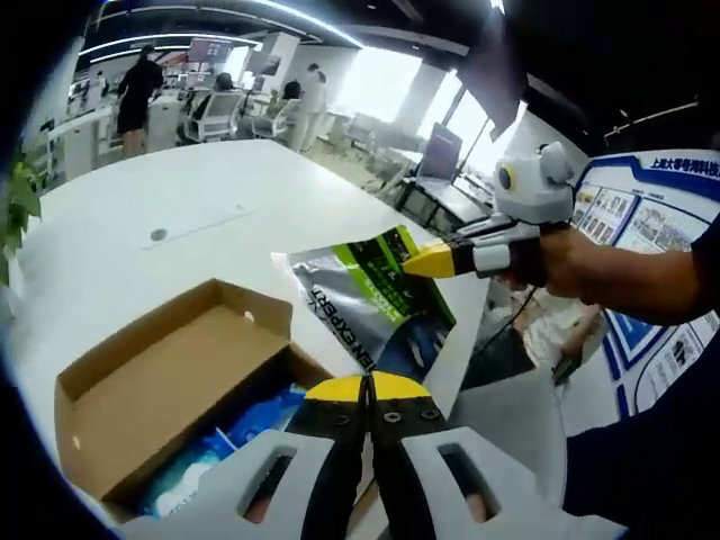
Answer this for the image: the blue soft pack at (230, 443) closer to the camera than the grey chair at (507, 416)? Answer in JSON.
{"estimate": true}
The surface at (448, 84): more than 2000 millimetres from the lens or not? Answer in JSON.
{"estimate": true}
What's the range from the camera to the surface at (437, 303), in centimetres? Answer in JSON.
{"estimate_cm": 22.5}
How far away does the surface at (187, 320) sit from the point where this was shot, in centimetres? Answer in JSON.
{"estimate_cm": 24.2}
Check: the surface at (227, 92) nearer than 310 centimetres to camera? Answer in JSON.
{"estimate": true}
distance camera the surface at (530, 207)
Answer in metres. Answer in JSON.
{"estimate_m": 0.171}
